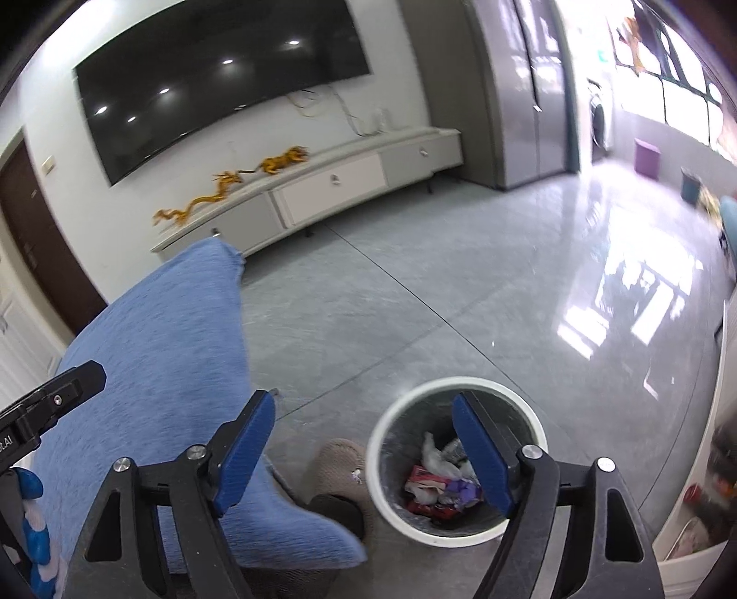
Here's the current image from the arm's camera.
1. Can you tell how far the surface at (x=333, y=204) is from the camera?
54.4 inches
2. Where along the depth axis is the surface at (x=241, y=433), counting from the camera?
3.3 inches
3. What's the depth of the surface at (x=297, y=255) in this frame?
55.6 inches
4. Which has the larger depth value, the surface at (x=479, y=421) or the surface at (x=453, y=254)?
The surface at (x=453, y=254)
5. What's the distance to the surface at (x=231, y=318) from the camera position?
14.0 inches
